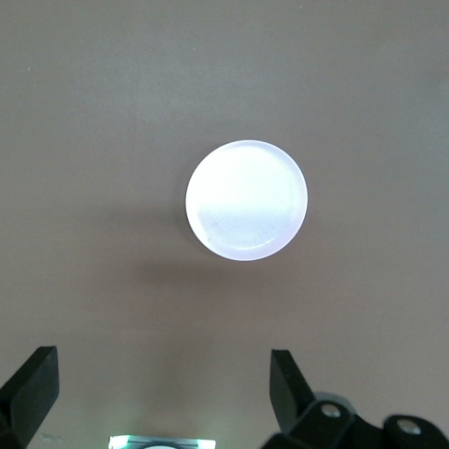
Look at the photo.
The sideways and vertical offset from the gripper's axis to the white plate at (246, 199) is 10.1 centimeters to the right and 5.4 centimeters up.
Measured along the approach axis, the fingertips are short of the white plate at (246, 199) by 40.9 centimeters.
